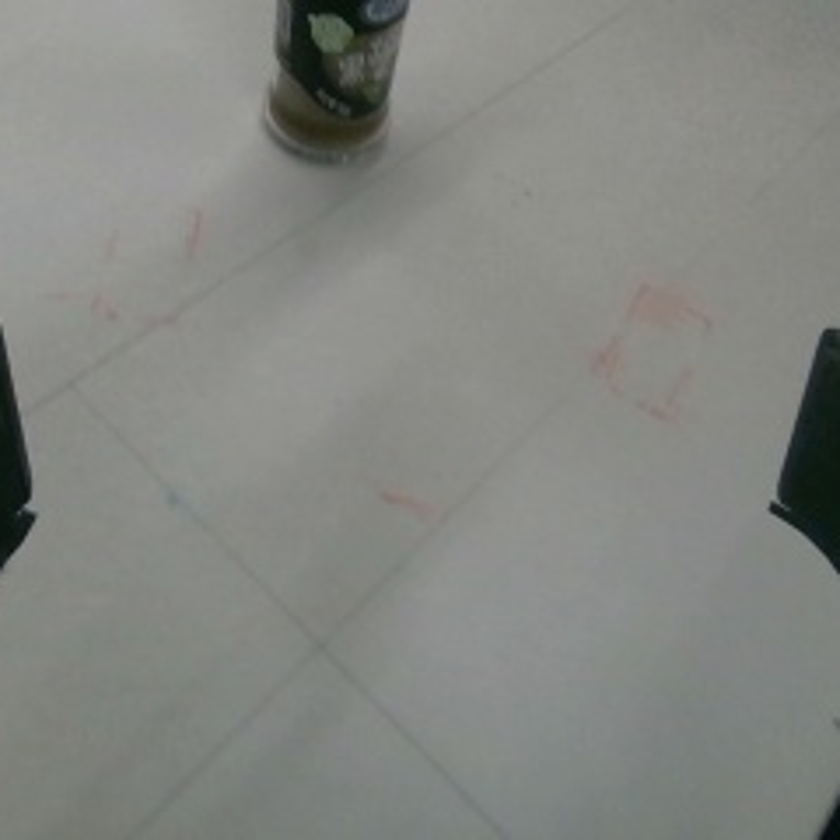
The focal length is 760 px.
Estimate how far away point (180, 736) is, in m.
0.16
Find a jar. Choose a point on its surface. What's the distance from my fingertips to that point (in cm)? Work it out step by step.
Where the fingertips would meet: at (390, 387), depth ≈ 10.8 cm
Jar: at (341, 71), depth ≈ 21.7 cm
Forward = object depth - fingertip depth = 21.7 - 10.8 = 10.9 cm
Right of the fingertips ≈ -0.9 cm
Down from the fingertips ≈ -9.5 cm
Straight-line distance = √(forward² + right² + down²) = √(10.9² + (-0.9)² + (-9.5)²) = 14.5 cm
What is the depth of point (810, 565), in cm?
20.0
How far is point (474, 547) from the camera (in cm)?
18.8
